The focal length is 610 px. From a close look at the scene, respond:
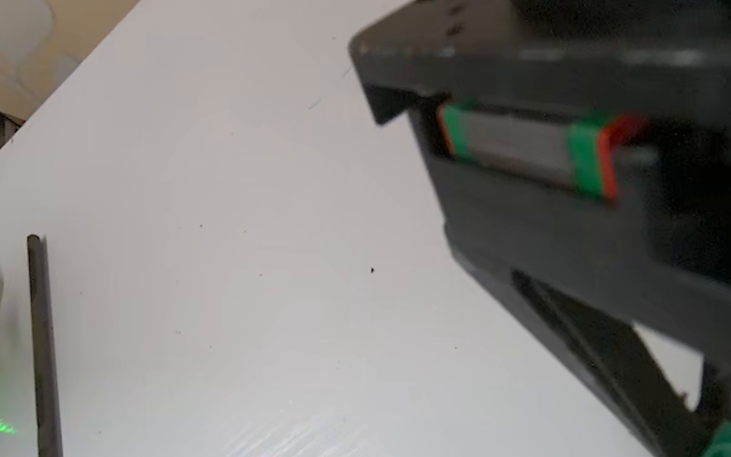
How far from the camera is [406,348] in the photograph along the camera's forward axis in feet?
0.73

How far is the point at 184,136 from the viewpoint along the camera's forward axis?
0.37 m

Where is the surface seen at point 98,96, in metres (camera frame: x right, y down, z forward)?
(-0.194, -0.086, 0.456)

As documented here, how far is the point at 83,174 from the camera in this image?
1.376 ft

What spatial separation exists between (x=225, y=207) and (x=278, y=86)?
7.2 cm

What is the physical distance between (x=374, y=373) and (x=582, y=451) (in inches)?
3.08

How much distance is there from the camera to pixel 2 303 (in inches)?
16.01

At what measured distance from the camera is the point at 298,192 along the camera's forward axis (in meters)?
0.29

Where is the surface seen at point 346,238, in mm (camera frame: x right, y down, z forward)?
(-8, 5, 263)

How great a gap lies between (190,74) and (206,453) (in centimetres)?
24.0

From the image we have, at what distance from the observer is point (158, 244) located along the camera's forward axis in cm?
33.3

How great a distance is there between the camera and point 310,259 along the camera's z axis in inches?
10.57

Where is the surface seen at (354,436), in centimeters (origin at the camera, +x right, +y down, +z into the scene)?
(-0.4, 7.1, 21.5)

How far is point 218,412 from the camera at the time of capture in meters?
0.25

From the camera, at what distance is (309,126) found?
1.023ft

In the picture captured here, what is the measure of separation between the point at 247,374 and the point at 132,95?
0.25m

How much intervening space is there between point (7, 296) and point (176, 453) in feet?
0.74
